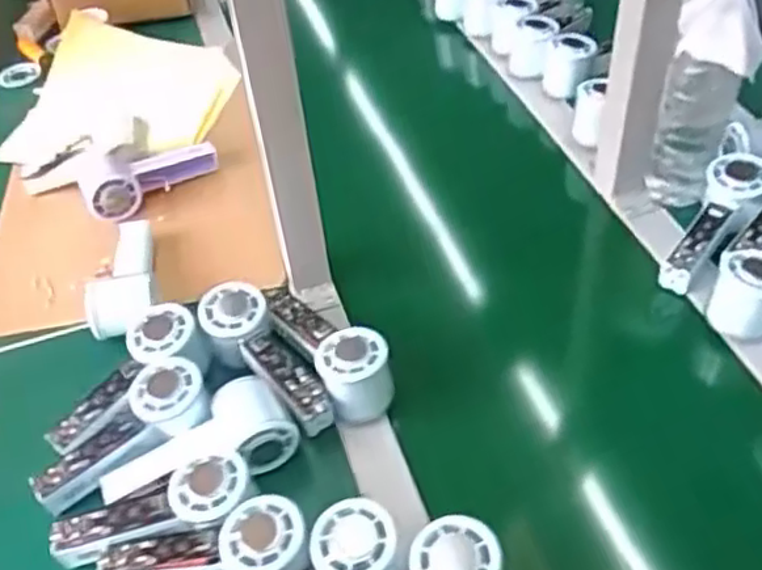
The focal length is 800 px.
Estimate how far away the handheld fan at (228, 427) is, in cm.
62.6
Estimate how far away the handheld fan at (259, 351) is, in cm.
69.1
